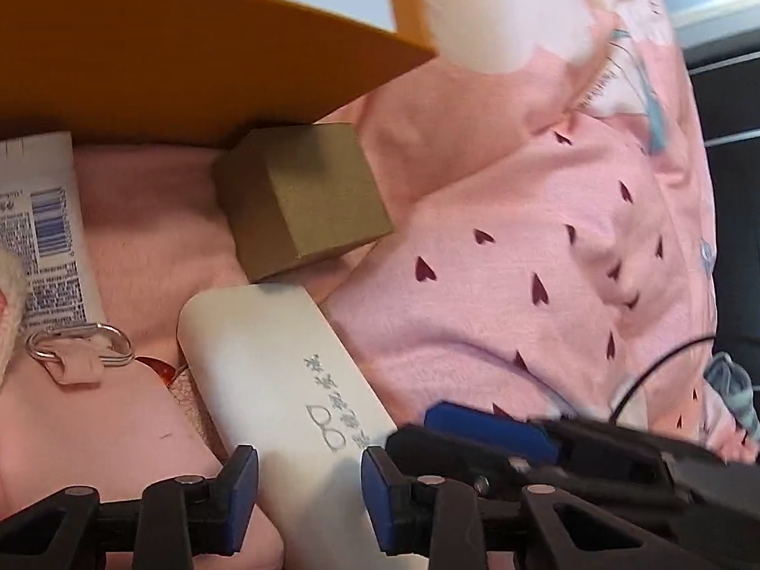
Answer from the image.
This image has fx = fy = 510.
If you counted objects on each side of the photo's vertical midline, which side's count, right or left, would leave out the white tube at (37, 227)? Right.
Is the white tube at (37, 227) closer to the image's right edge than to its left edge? No.
